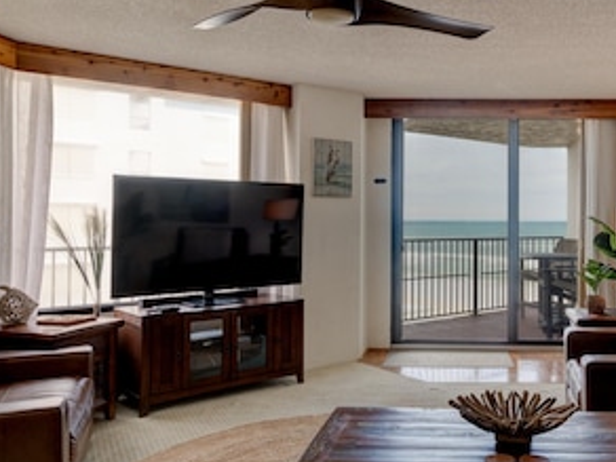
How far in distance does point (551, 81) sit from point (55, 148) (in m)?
3.94

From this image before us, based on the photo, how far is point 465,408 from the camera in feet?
6.57

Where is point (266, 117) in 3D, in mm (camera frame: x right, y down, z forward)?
(-298, -959, 5223)

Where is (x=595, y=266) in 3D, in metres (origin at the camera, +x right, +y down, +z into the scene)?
(2.41, 0.31, 4.66)

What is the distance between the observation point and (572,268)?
5.49 m

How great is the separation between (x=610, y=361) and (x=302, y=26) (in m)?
2.48

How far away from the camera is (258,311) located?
4.69 meters

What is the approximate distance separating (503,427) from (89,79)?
3816 mm

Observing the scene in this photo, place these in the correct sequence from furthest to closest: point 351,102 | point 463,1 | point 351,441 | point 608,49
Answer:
point 351,102, point 608,49, point 463,1, point 351,441

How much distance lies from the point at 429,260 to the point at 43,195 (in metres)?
3.76

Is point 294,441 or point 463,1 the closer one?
point 463,1

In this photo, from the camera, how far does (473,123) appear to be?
18.9 feet

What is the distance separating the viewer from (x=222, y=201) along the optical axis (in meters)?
4.69

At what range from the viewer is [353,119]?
5439mm

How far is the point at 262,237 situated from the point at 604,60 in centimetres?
284

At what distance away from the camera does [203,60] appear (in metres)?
4.53

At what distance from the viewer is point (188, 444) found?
3.68 meters

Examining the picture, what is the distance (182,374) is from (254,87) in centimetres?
229

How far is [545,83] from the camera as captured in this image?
181 inches

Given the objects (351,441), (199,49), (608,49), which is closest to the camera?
(351,441)

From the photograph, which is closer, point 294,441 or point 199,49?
point 294,441

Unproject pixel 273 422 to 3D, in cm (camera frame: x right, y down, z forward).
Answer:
(-18, 120, 396)
